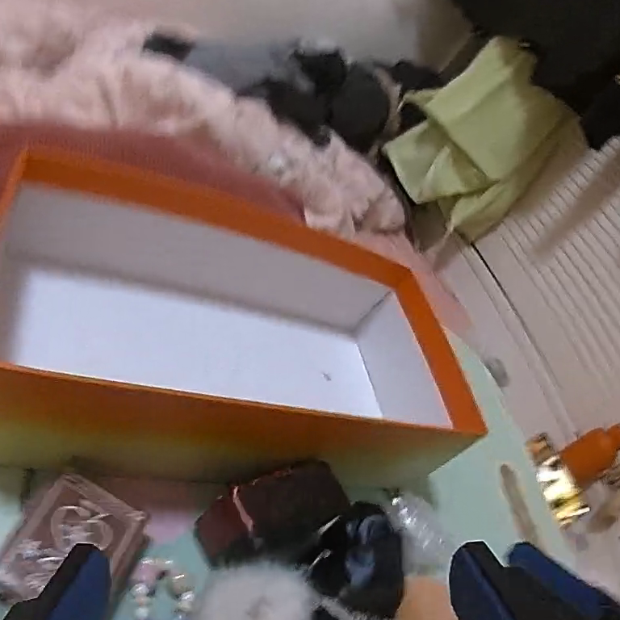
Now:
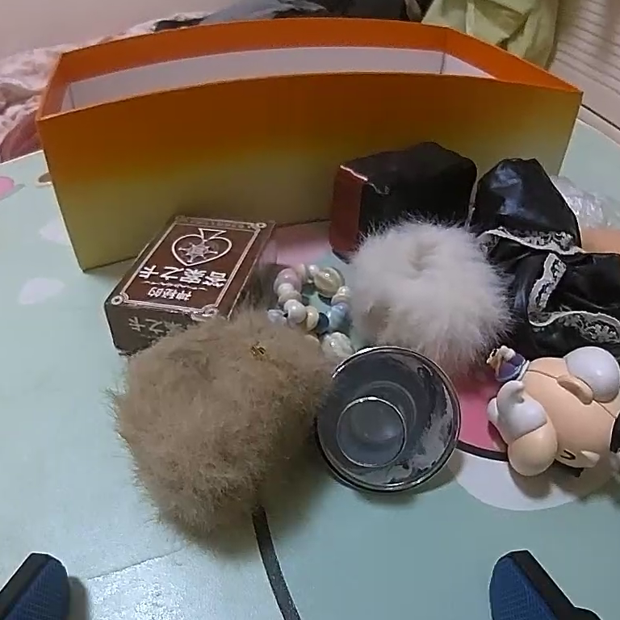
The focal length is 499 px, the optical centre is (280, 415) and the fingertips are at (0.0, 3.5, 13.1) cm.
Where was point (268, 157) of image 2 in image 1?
[170, 443]
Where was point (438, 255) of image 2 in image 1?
[274, 613]
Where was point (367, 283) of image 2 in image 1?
out of view
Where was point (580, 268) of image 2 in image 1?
out of view
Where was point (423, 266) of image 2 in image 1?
[258, 617]
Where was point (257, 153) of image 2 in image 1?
[162, 439]
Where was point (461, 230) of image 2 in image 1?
[303, 581]
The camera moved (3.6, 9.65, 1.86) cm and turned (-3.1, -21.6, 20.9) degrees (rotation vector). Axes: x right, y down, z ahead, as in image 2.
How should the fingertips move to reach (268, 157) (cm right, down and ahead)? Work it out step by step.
Same point in image 1: (170, 443)
Lens distortion: too large to triangulate
Depth by eye ≈ 16.5 cm
Right of the camera ≈ -0.4 cm
Down from the camera ≈ -9.4 cm
From the fingertips = (right, down, depth) − fingertips = (-0.4, -9.4, 16.5) − (0.0, 3.5, 13.1) = (-0.4, -12.9, 3.4) cm
Would the fingertips close on that exact spot? no
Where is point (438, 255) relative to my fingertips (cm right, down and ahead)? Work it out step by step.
Same point in image 1: (274, 613)
Lens distortion: too large to triangulate
Depth by eye ≈ 14.2 cm
Right of the camera ≈ 4.9 cm
Down from the camera ≈ -4.9 cm
From the fingertips = (right, down, depth) − fingertips = (4.9, -4.9, 14.2) − (0.0, 3.5, 13.1) = (4.9, -8.4, 1.1) cm
Would the fingertips close on that exact spot? no
